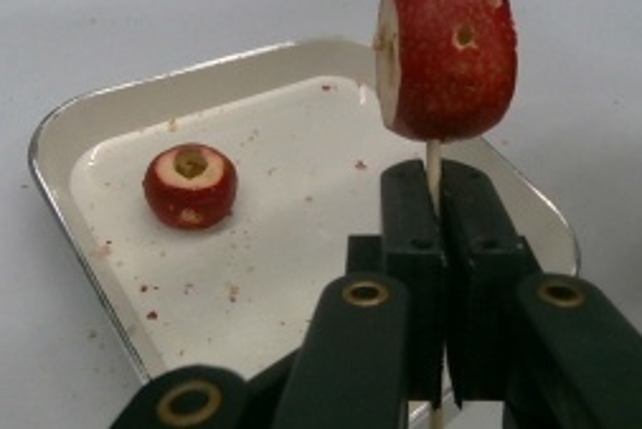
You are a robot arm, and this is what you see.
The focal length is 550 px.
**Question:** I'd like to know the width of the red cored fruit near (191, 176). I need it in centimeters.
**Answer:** Best guess: 2.8 centimeters.

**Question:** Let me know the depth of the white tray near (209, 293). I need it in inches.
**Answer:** That's 6.7 inches.

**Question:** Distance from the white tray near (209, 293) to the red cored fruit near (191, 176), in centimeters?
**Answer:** Best guess: 3.8 centimeters.

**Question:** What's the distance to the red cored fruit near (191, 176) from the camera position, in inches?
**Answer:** Roughly 7.0 inches from the viewpoint.

